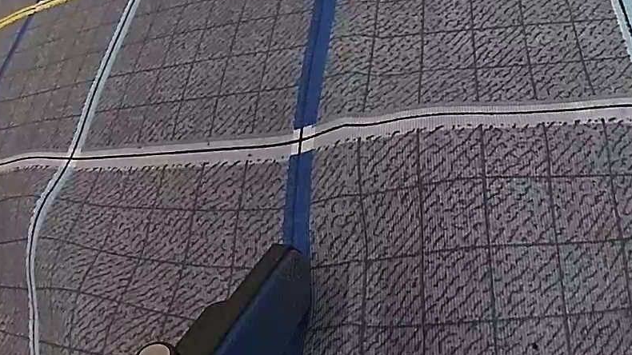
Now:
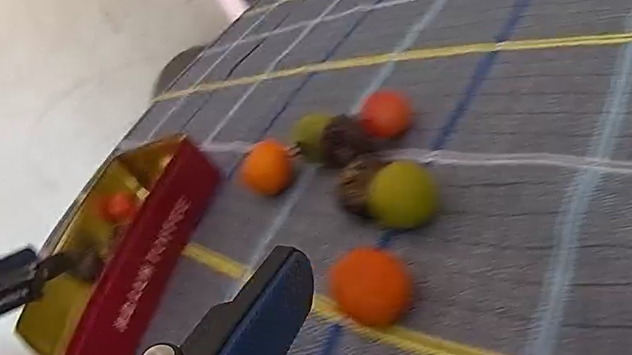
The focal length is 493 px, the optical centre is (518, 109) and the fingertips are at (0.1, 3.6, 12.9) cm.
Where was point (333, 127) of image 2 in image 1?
out of view
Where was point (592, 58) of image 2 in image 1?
[105, 4]
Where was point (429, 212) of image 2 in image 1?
out of view
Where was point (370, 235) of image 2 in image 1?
out of view
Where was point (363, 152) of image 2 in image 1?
out of view
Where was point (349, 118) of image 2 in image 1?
out of view
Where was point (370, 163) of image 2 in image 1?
out of view
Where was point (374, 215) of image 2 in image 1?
out of view
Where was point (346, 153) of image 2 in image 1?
out of view
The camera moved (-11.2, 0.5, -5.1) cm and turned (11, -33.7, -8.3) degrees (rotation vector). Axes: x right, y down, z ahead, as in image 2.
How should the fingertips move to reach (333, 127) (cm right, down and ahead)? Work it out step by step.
In image 1: out of view, so can't triangulate
Depth: about 29.0 cm
Right of the camera: about -11.5 cm
Down from the camera: about 1.1 cm
Offset = (right, down, depth) - fingertips = (-11.5, 1.1, 29.0) - (0.1, 3.6, 12.9) = (-11.6, -2.5, 16.1) cm
If I closed now, would that point be between the fingertips? no
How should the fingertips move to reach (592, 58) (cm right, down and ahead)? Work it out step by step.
In image 1: (105, 4)
Lens distortion: too large to triangulate
Depth: about 31.2 cm
Right of the camera = (x - centre x) * depth / focal length = (592 - 518) * 31.2 / 493 = 4.7 cm
Down from the camera = (y - centre y) * depth / focal length = (58 - 109) * 31.2 / 493 = -3.2 cm
Offset = (right, down, depth) - fingertips = (4.7, -3.2, 31.2) - (0.1, 3.6, 12.9) = (4.6, -6.8, 18.3) cm
If I closed now, would that point be between the fingertips? no
